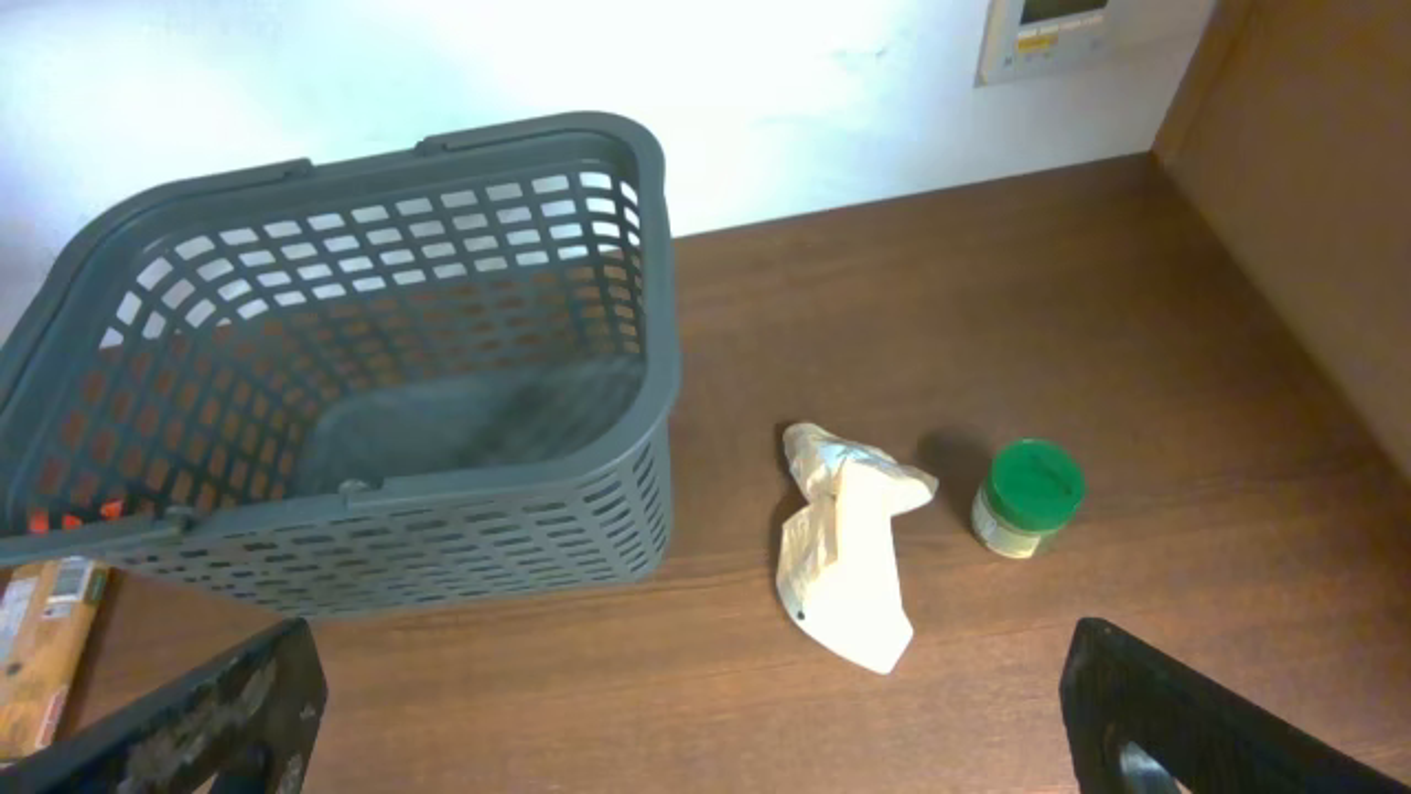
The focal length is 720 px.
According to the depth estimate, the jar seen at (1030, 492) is fifty-two centimetres from the camera.
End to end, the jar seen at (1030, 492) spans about nine centimetres.
